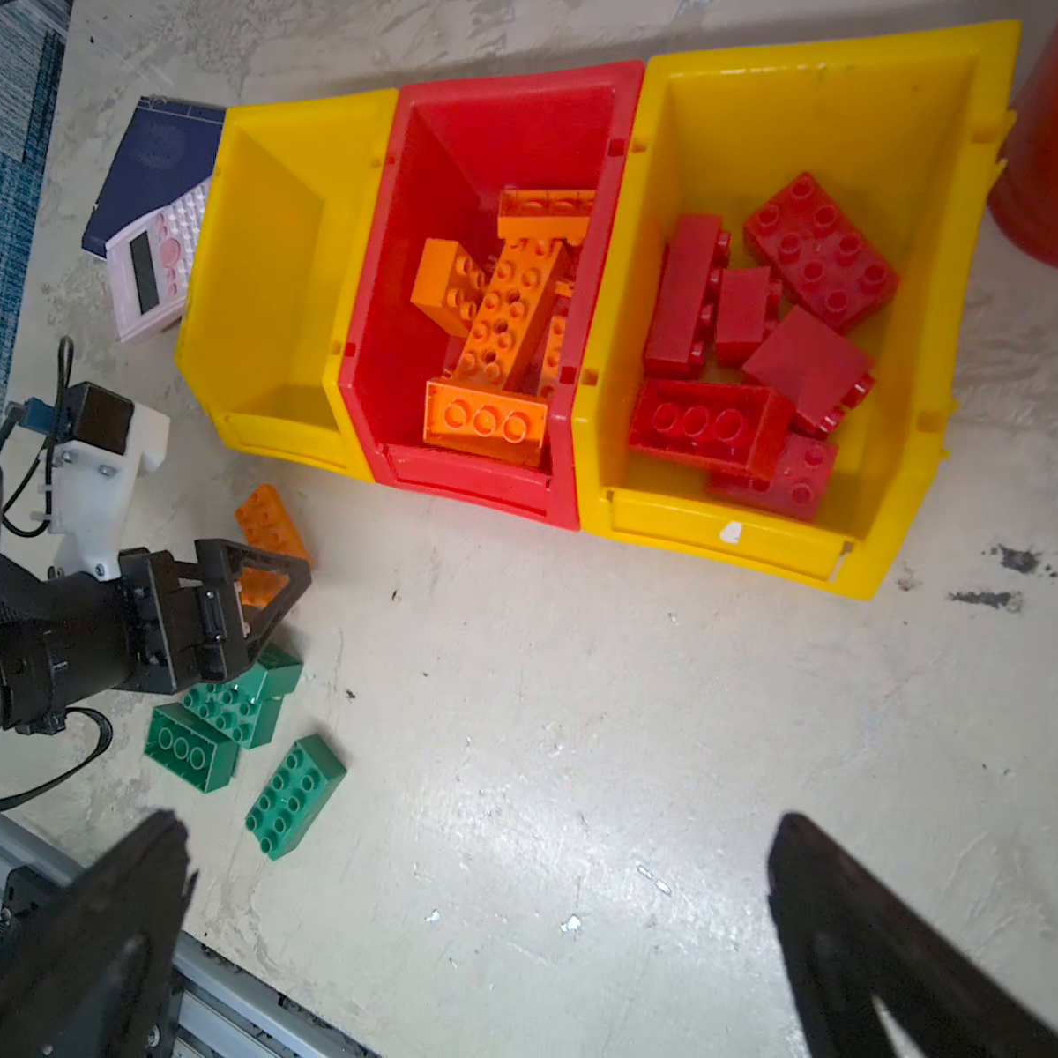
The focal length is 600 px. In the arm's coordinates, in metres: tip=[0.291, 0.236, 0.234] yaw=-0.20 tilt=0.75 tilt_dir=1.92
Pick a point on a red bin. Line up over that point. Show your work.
Red bin: at (428, 182)
Where the gripper would land: (669, 697)
Error right in the picture ≈ -0.096 m
Error up in the picture ≈ 0.244 m
Picture right, in the arm's axes = (cos(yaw), sin(yaw)) = (cos(-0.20), sin(-0.20)) = (0.980, -0.199)
Picture up, in the arm's axes = (-sin(yaw), cos(yaw)) = (0.199, 0.980)
Move = error right × picture right + error up × picture up = -0.096 × (0.980, -0.199) + 0.244 × (0.199, 0.980) = (-0.046, 0.258) m
Target = tip + move = (0.291, 0.236) + (-0.046, 0.258) = (0.245, 0.494) m
Distance to move = √((-0.046)² + 0.258²) = 0.262 m
Lined up before moving (within 0.02 m)? 0.262 ≥ 0.02, so no
